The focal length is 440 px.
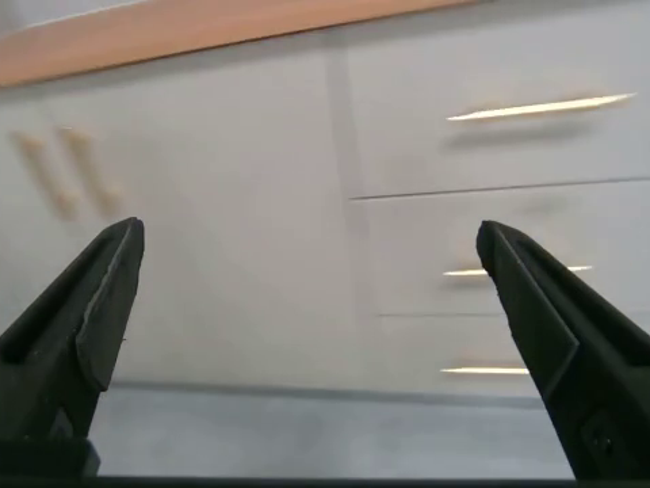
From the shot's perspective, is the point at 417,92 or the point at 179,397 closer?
the point at 417,92

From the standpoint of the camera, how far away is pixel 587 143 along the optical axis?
22.01 inches

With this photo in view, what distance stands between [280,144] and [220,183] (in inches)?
4.41

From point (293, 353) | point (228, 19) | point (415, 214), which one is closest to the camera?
point (228, 19)

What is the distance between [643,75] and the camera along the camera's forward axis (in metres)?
0.510

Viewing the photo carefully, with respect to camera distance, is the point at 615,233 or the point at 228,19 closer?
the point at 228,19

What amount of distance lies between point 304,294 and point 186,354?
1.076 ft

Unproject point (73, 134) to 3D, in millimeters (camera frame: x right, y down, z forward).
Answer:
(-351, -153, 587)

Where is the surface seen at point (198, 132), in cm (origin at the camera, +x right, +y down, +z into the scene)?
(-16.8, -14.8, 57.4)

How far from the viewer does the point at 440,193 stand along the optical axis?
0.614 metres

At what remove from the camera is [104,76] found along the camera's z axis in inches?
20.91

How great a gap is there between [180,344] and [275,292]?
0.276 m

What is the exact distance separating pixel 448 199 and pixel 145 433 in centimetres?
80.1

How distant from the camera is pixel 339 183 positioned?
0.611 m

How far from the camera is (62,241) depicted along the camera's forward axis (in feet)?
2.374

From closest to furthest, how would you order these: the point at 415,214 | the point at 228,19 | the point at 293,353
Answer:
the point at 228,19, the point at 415,214, the point at 293,353

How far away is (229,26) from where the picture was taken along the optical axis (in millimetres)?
480

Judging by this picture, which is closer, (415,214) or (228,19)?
(228,19)

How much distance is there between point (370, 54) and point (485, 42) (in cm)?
12.1

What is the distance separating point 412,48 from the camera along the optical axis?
1.627 feet

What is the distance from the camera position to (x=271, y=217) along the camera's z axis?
0.655 metres

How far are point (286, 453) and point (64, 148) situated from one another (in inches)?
26.77

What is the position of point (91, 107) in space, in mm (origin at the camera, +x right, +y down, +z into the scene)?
(-310, -181, 560)
